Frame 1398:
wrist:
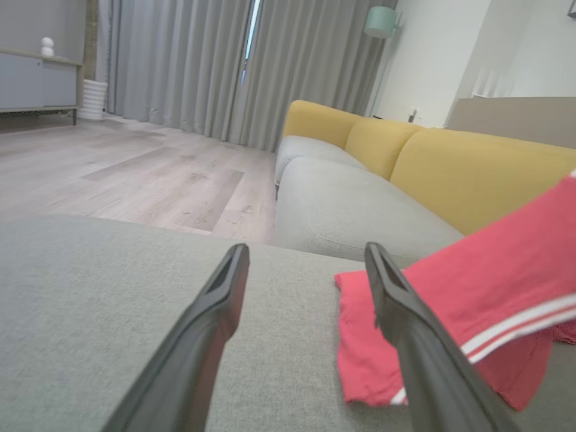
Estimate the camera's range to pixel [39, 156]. 166 centimeters
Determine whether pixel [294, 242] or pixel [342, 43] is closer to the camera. pixel [294, 242]
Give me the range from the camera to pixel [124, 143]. 236 centimeters
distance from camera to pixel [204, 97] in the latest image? 346 centimeters
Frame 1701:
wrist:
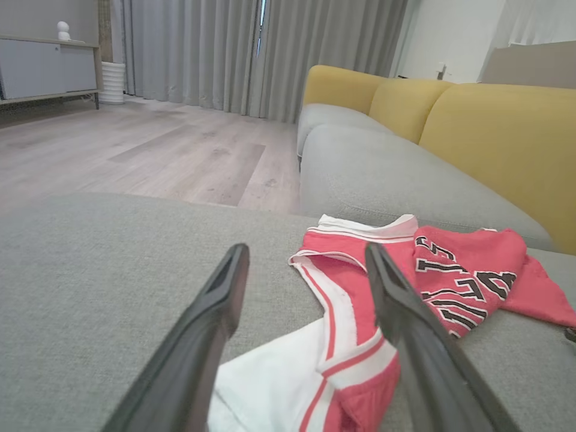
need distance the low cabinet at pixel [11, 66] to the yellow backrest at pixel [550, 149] 253 centimeters
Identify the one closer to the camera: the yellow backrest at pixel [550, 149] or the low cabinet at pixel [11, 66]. the yellow backrest
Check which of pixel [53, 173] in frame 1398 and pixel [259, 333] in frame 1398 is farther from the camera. pixel [53, 173] in frame 1398
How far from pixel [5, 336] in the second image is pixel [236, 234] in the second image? 20 centimeters
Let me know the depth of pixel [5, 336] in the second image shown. 19 centimeters
